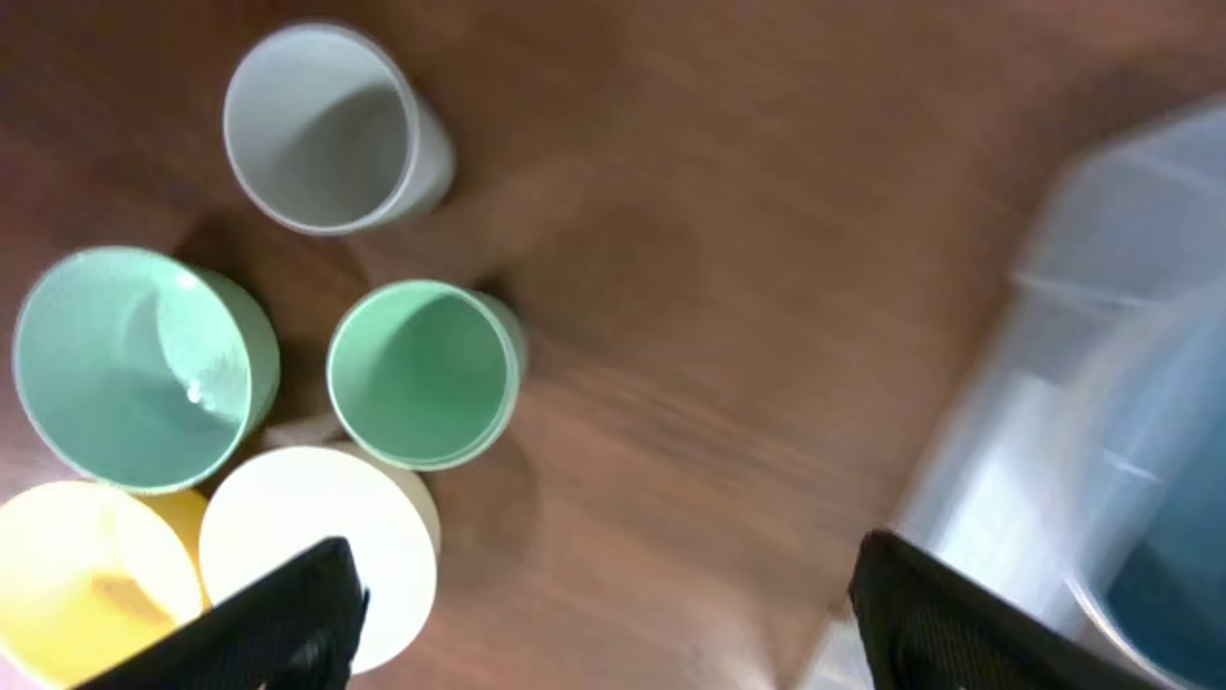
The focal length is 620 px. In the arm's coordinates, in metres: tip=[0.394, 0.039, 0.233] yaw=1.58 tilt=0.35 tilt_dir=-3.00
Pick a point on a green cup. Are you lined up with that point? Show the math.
Green cup: pixel (428, 355)
Spot straight below the gripper: (634, 362)
Error right in the image ≈ -0.110 m
Error up in the image ≈ 0.004 m
Image right, in the arm's axes = (cos(yaw), sin(yaw)) = (cos(1.58), sin(1.58)) = (-0.009, 1.000)
Image up, in the arm's axes = (-sin(yaw), cos(yaw)) = (-1.000, -0.009)
Move = error right × image right + error up × image up = -0.110 × (-0.009, 1.000) + 0.004 × (-1.000, -0.009) = (-0.003, -0.110) m
Target = tip + move = (0.394, 0.039) + (-0.003, -0.110) = (0.391, -0.071) m
Length of the move = √((-0.003)² + (-0.110)²) = 0.110 m
Lined up (within 0.02 m)? 0.110 ≥ 0.02, so no
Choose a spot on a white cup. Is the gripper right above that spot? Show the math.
White cup: pixel (338, 146)
Spot straight below the gripper: (634, 362)
Error right in the image ≈ -0.152 m
Error up in the image ≈ 0.110 m
Image right, in the arm's axes = (cos(yaw), sin(yaw)) = (cos(1.58), sin(1.58)) = (-0.009, 1.000)
Image up, in the arm's axes = (-sin(yaw), cos(yaw)) = (-1.000, -0.009)
Move = error right × image right + error up × image up = -0.152 × (-0.009, 1.000) + 0.110 × (-1.000, -0.009) = (-0.109, -0.153) m
Target = tip + move = (0.394, 0.039) + (-0.109, -0.153) = (0.285, -0.114) m
Length of the move = √((-0.109)² + (-0.153)²) = 0.188 m
Lined up (within 0.02 m)? 0.188 ≥ 0.02, so no
